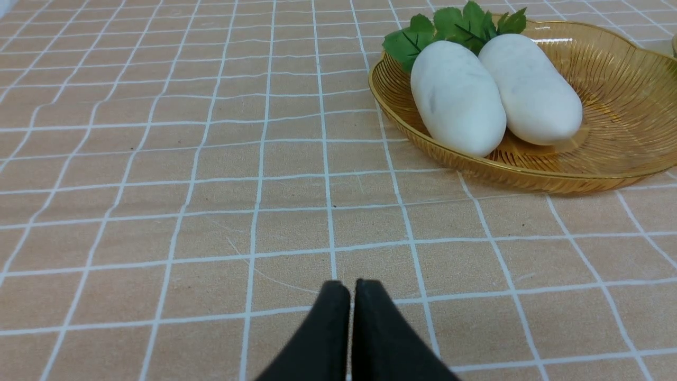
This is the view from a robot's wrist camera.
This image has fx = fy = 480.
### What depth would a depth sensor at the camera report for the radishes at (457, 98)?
Approximately 0.323 m

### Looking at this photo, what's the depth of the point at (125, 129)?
Approximately 0.380 m

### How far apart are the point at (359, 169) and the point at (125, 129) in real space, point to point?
Approximately 0.191 m

